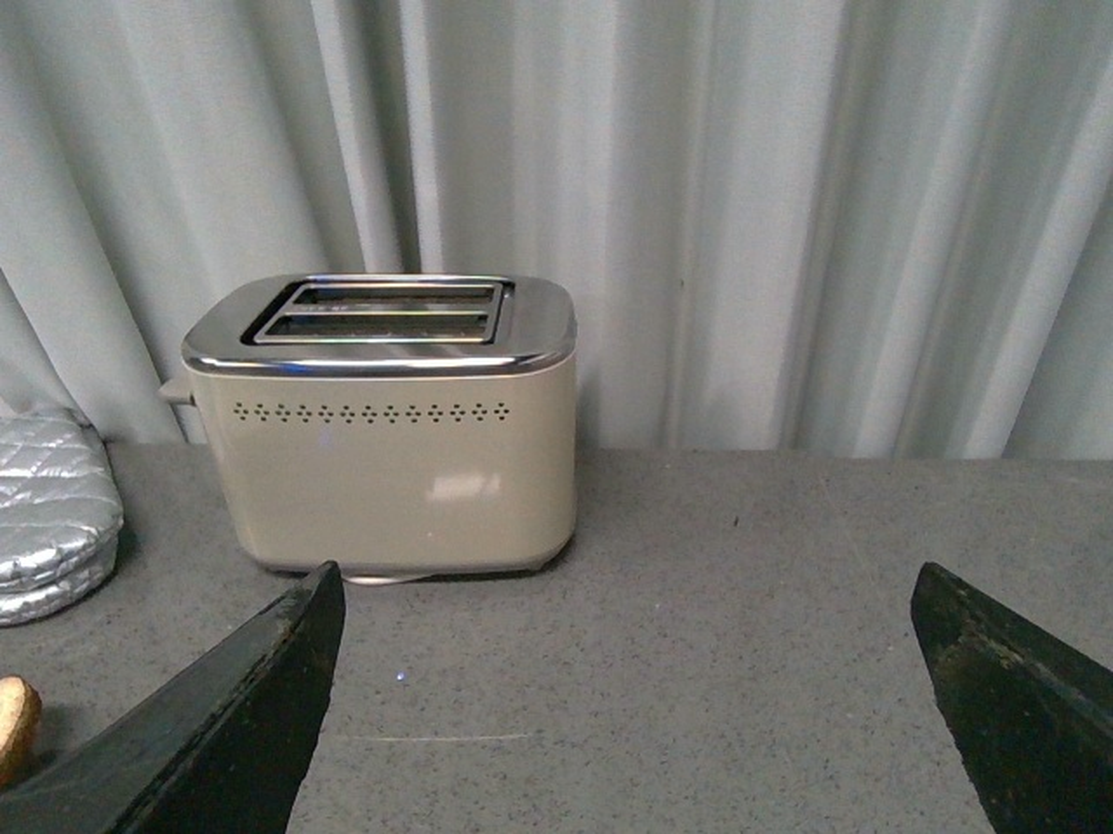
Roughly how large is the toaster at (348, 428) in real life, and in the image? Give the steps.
Actual span ≈ 23.7 cm
Opposite edges: (206, 428), (574, 428)
Span in pixels = 574 - 206 = 368 px
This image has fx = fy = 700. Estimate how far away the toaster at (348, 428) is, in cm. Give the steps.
Depth = focal length · actual span / span in pixels = 700 · 23.7 / 368 = 45.1 cm
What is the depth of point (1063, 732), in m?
0.073
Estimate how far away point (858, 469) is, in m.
0.637
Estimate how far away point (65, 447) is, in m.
0.598
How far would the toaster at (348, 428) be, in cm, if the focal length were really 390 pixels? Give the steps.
Depth = focal length · actual span / span in pixels = 390 · 23.7 / 368 = 25.1 cm
